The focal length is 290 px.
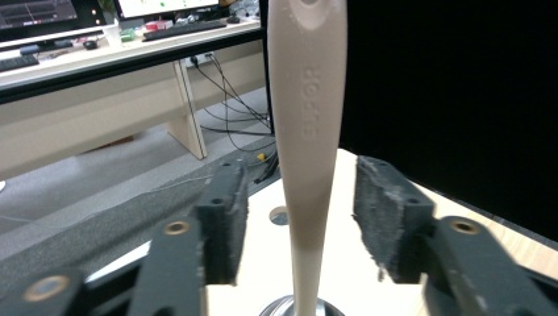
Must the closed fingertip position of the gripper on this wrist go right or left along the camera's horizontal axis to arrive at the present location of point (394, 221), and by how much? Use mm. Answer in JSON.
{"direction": "right", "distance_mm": 23}

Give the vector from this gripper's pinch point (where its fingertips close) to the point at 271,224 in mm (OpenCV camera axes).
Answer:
(-23, 112, 402)

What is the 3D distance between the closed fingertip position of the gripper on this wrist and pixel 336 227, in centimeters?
41.6

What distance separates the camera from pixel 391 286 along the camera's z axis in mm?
407

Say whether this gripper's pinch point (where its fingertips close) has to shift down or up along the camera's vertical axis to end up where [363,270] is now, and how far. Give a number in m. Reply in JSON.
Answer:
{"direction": "down", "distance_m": 0.162}

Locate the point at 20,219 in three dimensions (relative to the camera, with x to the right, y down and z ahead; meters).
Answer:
(-1.385, 0.326, 1.518)

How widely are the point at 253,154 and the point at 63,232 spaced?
1107mm

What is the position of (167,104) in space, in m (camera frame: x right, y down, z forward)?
(-0.628, -0.302, 1.607)

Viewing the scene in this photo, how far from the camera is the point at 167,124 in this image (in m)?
2.164

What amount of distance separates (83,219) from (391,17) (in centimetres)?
168.7

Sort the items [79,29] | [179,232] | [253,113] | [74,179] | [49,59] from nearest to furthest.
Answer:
[179,232], [49,59], [79,29], [74,179], [253,113]

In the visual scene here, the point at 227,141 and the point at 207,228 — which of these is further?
the point at 227,141

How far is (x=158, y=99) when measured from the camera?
155.8cm

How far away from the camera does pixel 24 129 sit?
1216mm

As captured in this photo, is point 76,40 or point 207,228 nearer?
point 207,228

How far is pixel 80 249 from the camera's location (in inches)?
52.41

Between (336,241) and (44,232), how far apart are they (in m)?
1.618

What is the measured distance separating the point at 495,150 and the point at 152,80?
150.6cm

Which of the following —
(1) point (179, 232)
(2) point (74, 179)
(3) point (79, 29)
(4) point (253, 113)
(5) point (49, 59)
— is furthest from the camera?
(4) point (253, 113)

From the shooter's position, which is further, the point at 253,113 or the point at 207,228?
the point at 253,113

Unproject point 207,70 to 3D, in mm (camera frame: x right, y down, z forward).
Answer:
(-419, -512, 1663)

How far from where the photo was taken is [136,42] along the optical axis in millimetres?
1447

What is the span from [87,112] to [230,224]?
62.10 inches

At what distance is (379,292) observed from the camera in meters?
0.400

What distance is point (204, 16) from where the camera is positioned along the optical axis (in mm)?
1904

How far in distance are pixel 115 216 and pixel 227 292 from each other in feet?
4.432

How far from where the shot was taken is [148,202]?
1.586 m
